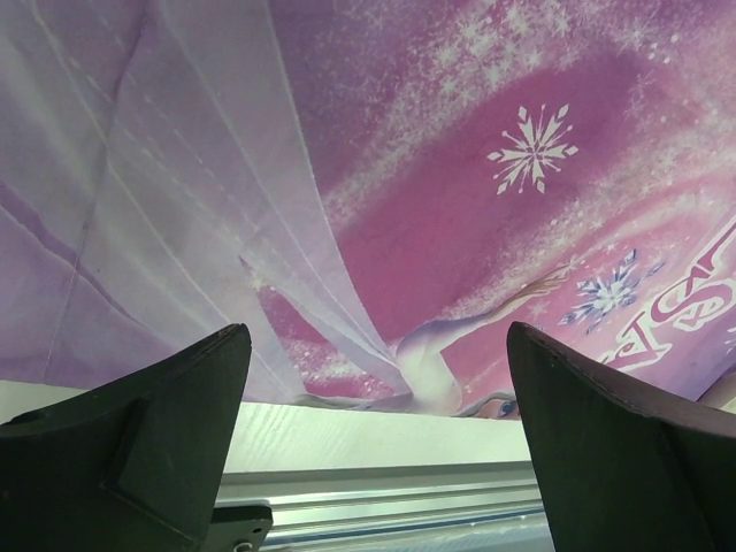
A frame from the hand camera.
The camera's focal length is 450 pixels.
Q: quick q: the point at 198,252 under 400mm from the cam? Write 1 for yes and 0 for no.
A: 1
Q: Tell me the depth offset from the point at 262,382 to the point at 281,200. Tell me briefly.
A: About -59mm.
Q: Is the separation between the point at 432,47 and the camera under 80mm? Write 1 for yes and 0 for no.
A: 0
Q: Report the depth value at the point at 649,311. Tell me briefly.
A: About 313mm from the camera.
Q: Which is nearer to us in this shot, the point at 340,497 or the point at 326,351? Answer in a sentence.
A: It looks like the point at 326,351 is nearer.
